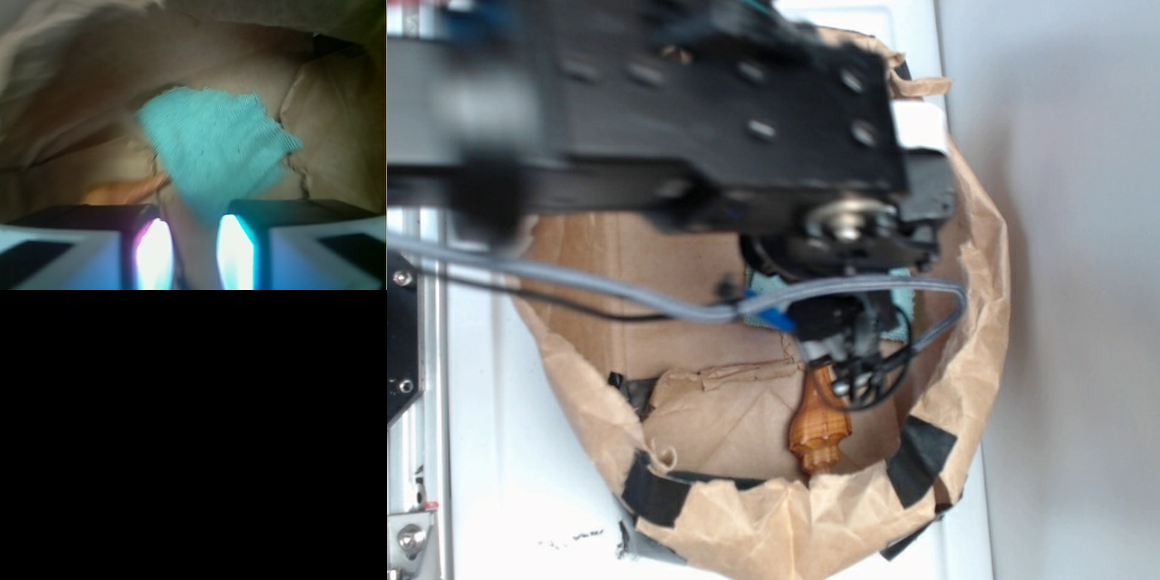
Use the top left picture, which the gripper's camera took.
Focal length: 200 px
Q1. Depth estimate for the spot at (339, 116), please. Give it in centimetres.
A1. Around 14.2 centimetres.

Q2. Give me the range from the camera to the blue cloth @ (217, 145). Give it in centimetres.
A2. Maybe 14.5 centimetres.

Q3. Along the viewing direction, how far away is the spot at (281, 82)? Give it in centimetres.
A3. It's 14.6 centimetres away.

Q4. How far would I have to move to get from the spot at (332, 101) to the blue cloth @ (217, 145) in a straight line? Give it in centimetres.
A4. 9.3 centimetres

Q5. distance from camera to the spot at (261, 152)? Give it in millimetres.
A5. Around 141 millimetres.

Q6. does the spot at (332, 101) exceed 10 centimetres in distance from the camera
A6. yes

